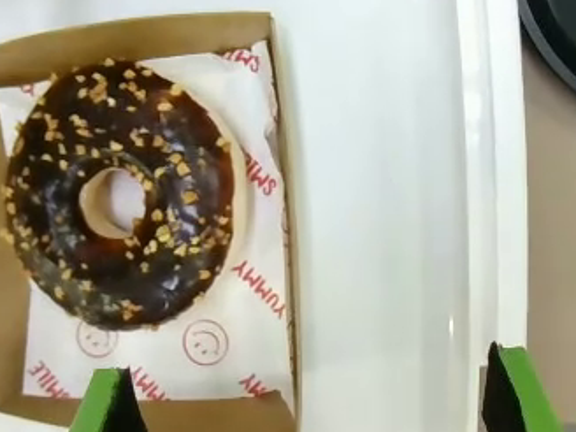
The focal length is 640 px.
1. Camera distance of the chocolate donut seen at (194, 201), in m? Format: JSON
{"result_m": 0.198}
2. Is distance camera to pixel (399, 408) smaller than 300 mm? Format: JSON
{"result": true}
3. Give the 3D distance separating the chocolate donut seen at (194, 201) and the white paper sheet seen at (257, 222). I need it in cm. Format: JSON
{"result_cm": 3.4}
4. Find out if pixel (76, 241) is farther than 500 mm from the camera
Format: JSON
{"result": false}
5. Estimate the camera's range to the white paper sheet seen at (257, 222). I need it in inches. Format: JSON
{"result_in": 8.9}
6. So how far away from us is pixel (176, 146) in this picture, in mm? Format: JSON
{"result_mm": 198}
